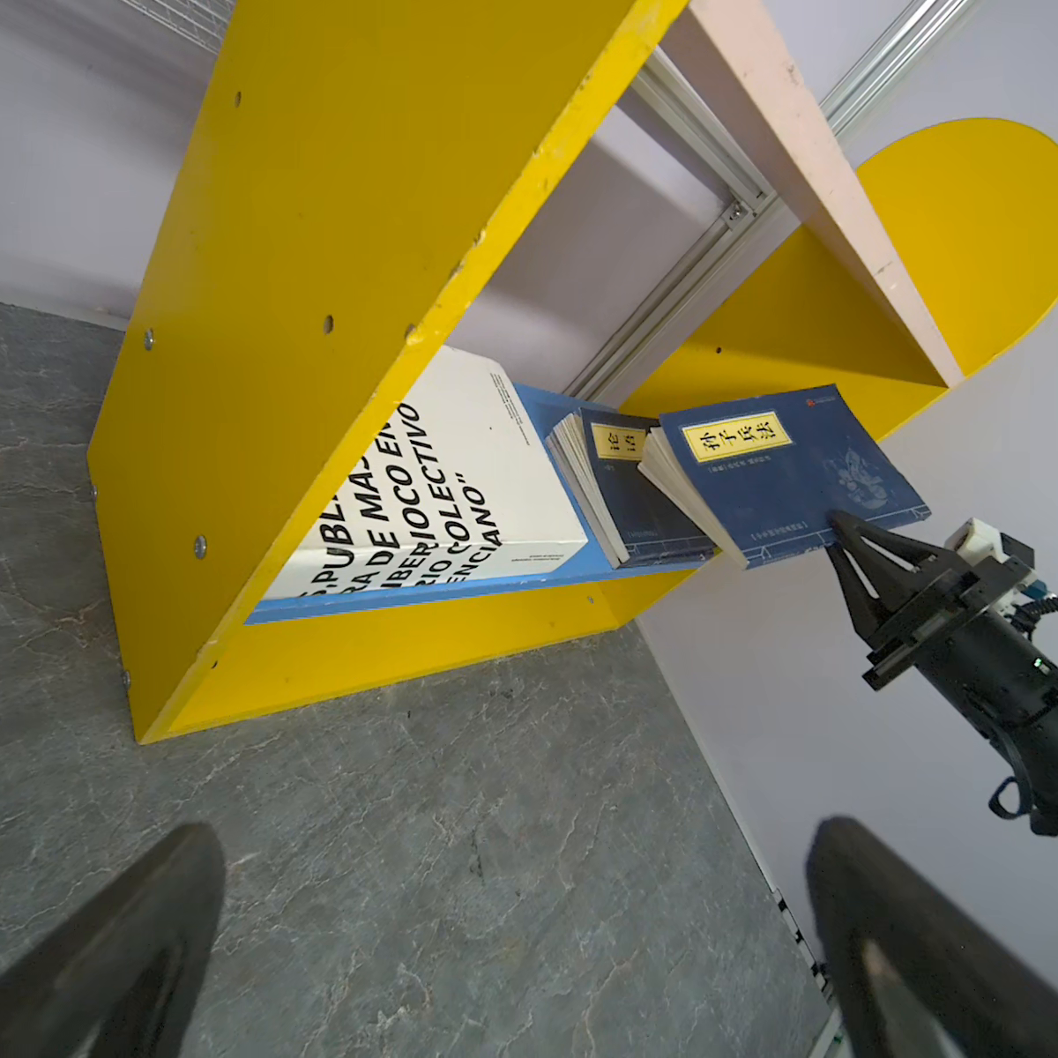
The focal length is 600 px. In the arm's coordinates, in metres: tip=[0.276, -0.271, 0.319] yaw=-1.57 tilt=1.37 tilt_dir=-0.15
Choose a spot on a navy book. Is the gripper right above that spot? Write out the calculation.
Navy book: pixel (619, 495)
Spot straight below the gripper: below the image
Offset right in the image ≈ 0.218 m
Offset up in the image ≈ 0.363 m
Image right, in the arm's axes = (cos(yaw), sin(yaw)) = (cos(-1.57), sin(-1.57)) = (0.001, -1.000)
Image up, in the arm's axes = (-sin(yaw), cos(yaw)) = (1.000, 0.001)
Move = offset right × image right + offset up × image up = 0.218 × (0.001, -1.000) + 0.363 × (1.000, 0.001) = (0.363, -0.218) m
Goal = tip + move = (0.276, -0.271) + (0.363, -0.218) = (0.639, -0.489) m
Distance to move = √(0.363² + (-0.218)²) = 0.423 m
Lined up (within 0.02 m)? 0.423 ≥ 0.02, so no
